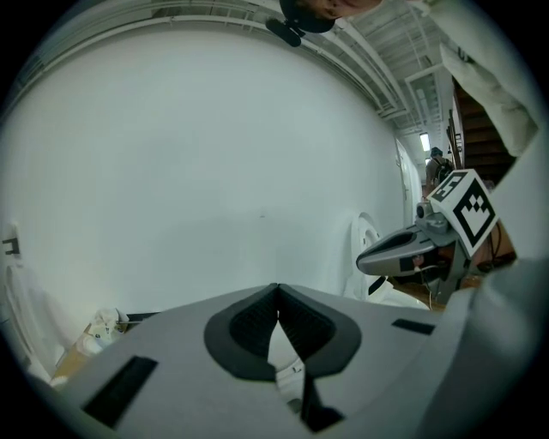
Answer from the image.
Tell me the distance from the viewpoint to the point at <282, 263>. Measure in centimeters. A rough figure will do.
62 cm.
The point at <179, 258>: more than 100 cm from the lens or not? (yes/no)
No.
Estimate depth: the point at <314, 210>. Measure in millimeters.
I'd estimate 704 mm.
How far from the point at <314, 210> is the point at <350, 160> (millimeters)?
My estimate is 587 mm.
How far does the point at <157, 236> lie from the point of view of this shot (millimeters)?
I'd estimate 381 mm.
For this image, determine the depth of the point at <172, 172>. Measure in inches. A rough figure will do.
16 in from the camera.
